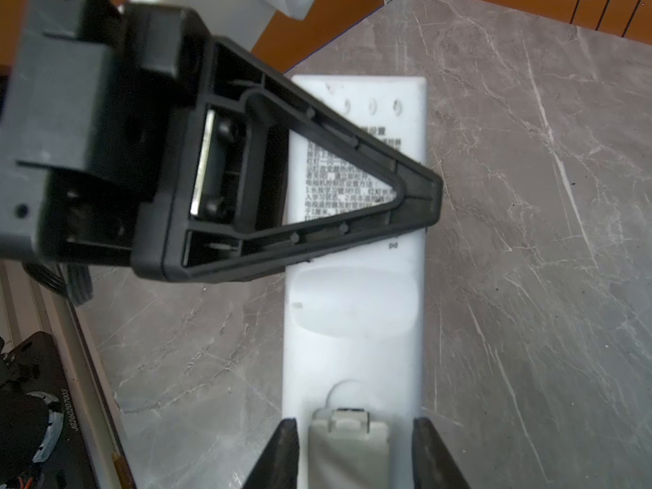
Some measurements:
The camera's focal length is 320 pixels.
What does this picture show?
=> A white remote control lies face down on a grey marbled surface, with a black triangular plastic part above it and dark gripper tips at the bottom edge.
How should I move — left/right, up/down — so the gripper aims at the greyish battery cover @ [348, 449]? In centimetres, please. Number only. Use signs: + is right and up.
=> -0.2, -0.3
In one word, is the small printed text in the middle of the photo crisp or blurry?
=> Blurry
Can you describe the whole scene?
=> A white handheld device with printed text on its back lies on a grey surface with pale veins, partly hidden by a black triangular frame. Two dark gripper tips reach in from the bottom edge on either side of the device. Orange-brown surfaces show along the top, and a metallic rail and a dark mechanical part are at the lower left.
